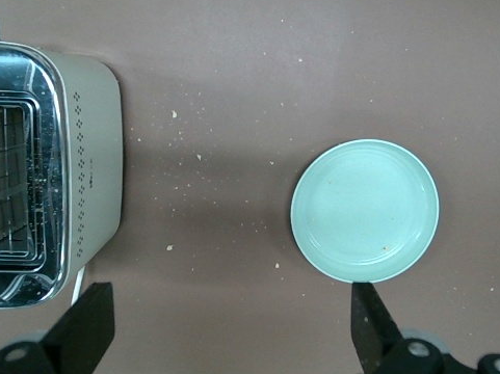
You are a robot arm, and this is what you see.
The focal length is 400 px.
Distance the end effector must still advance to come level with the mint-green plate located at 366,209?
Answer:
approximately 38.3 cm
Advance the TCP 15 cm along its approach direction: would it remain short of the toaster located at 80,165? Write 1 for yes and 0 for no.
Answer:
1
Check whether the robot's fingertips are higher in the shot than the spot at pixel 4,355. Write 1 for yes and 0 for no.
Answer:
1
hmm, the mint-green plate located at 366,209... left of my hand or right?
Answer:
right
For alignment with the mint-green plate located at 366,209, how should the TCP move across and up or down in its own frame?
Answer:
right 15.7 cm, down 6.9 cm
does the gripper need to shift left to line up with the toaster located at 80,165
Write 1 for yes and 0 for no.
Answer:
1
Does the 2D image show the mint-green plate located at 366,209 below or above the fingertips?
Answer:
above
